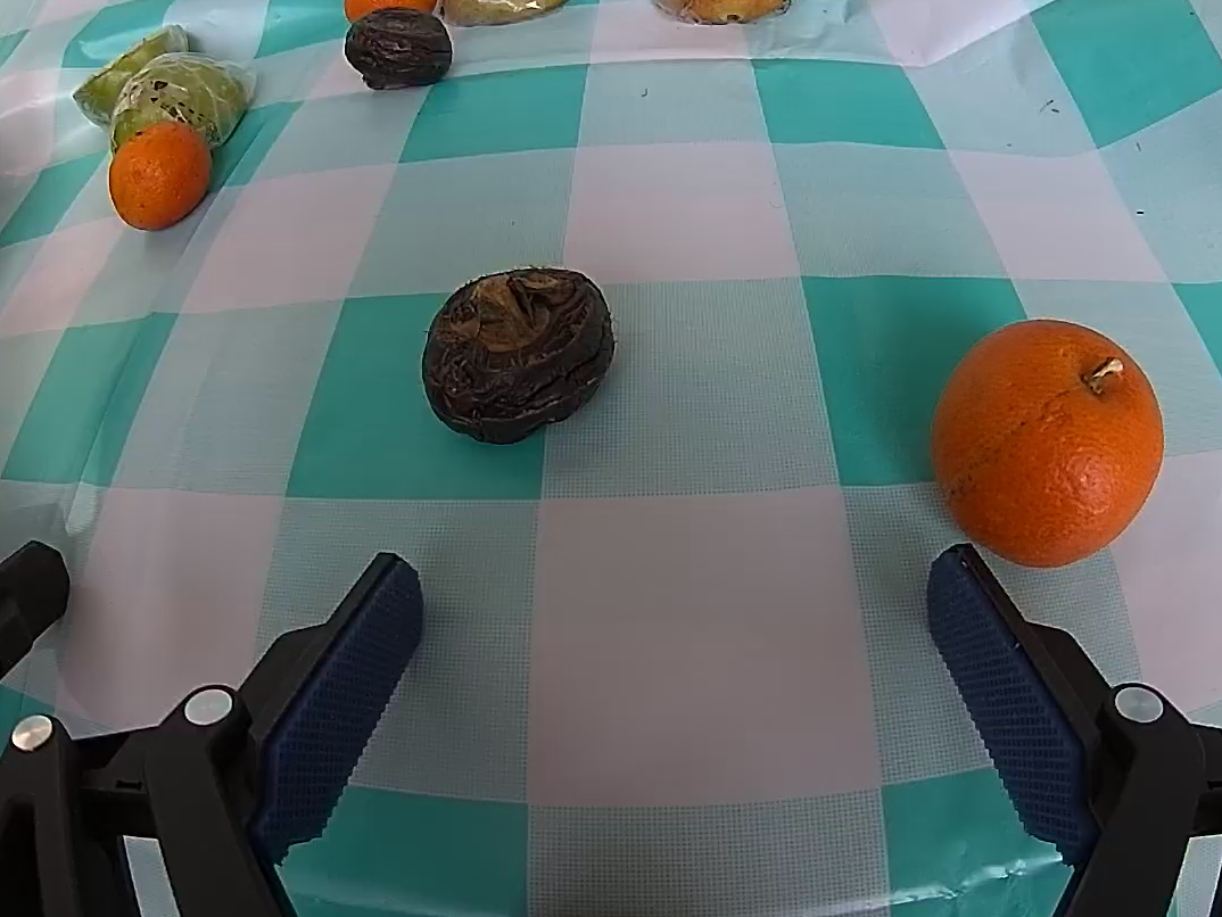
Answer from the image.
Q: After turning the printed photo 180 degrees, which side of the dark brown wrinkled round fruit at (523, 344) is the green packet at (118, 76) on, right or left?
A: right
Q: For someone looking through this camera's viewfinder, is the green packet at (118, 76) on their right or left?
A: left
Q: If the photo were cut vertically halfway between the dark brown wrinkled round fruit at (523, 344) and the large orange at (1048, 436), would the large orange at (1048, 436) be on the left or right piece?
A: right
